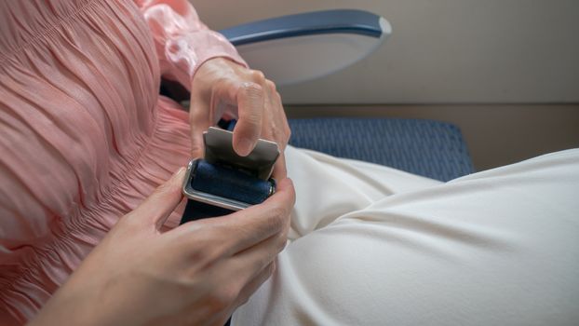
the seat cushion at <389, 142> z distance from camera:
31.1 inches
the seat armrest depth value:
27.7 inches
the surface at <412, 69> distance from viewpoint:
36.0 inches
